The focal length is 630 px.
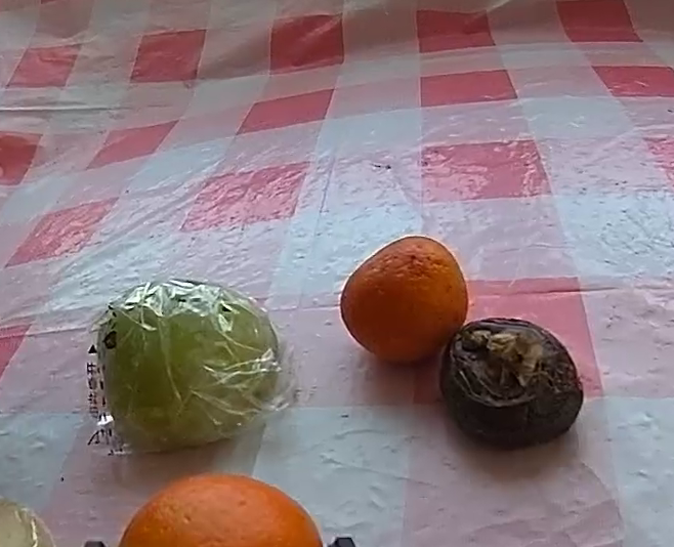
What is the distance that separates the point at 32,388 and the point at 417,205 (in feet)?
0.576

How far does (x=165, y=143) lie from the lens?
401 mm

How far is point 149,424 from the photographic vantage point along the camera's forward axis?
0.569 feet

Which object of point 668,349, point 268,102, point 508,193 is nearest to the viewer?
point 668,349

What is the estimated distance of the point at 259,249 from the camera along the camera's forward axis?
0.871 feet

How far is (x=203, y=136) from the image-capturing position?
393mm

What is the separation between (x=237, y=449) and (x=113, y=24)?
0.458 meters

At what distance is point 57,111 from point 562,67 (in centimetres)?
37.3

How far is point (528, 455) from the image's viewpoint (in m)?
0.158

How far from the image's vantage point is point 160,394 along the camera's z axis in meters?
0.172

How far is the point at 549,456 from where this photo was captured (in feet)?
0.513

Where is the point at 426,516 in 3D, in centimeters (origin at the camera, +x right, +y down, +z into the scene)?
(2.4, 6.0, 14.9)

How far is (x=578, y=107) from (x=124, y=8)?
39.1 cm

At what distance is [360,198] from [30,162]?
28.6cm

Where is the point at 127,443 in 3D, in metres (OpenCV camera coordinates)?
(-0.064, 0.051, 0.180)

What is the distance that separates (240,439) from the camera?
182mm

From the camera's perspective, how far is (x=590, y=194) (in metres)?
0.253

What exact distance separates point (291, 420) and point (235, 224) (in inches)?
5.00

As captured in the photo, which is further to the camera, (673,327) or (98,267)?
(98,267)

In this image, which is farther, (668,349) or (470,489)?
(668,349)

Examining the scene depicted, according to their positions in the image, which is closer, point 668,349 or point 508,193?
point 668,349

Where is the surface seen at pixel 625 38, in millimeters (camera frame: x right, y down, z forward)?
(218, -182, 415)

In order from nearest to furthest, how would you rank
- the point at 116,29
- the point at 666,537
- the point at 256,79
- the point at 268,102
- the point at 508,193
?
the point at 666,537, the point at 508,193, the point at 268,102, the point at 256,79, the point at 116,29
